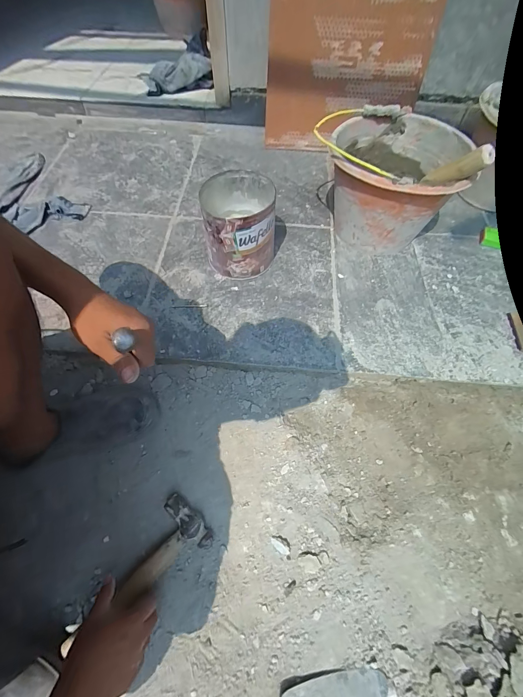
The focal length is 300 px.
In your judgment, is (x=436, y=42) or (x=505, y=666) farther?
(x=436, y=42)

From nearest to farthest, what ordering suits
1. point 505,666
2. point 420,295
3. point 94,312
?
point 94,312
point 505,666
point 420,295

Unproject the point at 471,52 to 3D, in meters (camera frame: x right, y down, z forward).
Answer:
(0.567, -0.800, 0.820)

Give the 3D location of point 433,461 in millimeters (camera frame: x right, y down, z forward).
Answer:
(334, 220, 590)

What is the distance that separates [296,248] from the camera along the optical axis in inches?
28.78

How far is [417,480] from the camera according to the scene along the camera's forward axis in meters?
0.57

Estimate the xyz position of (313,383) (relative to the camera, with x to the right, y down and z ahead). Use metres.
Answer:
(0.102, 0.070, 0.598)

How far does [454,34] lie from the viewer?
790 mm

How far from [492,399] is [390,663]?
1.683 ft

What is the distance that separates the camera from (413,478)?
57.1cm

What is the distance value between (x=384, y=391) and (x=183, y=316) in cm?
44.7

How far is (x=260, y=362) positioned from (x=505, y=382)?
0.46 m

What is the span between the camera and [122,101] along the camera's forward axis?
3.303ft

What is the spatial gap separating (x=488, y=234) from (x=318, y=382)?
59.6 centimetres

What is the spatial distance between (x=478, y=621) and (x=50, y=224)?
46.37 inches

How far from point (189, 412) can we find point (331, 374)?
284 mm

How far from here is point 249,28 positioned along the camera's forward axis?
81.4 cm

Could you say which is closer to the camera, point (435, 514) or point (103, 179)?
point (435, 514)

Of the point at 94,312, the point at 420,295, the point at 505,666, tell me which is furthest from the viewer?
the point at 420,295

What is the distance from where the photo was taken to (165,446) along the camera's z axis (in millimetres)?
558

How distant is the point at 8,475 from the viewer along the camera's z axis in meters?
0.49

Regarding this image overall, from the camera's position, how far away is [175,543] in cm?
48.2

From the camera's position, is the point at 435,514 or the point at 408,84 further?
the point at 408,84
